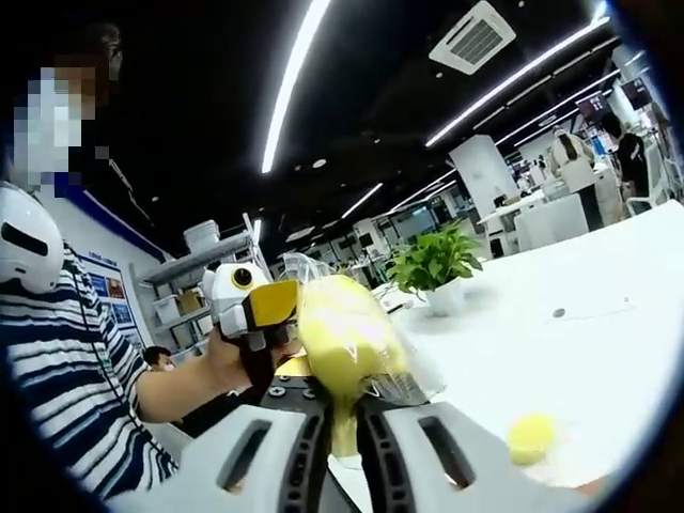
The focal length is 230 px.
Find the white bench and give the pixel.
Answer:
(577, 321)

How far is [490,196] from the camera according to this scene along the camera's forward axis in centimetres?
419.8

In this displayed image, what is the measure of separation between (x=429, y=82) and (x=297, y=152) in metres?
2.05

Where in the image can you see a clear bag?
[344, 342]

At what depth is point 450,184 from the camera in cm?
494.6

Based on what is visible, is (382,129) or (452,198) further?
(452,198)

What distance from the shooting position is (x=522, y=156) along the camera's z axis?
380.6 centimetres

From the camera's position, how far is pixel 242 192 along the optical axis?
3.26m

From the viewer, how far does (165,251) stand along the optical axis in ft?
10.06

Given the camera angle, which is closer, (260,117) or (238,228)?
(260,117)

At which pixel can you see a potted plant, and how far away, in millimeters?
(436, 267), 703 millimeters

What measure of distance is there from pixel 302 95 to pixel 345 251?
3.75 m

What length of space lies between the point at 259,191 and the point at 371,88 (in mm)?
2393

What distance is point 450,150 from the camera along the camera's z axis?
466.2 centimetres

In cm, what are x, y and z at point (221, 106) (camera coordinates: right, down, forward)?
(-115.0, -137.5, 155.0)

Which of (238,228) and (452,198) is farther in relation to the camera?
(452,198)

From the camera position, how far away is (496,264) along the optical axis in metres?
0.96

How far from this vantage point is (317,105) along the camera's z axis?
2102 mm

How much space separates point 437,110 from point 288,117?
2.37m

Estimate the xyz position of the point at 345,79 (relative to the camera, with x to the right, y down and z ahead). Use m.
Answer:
(0.014, -1.782, 1.817)
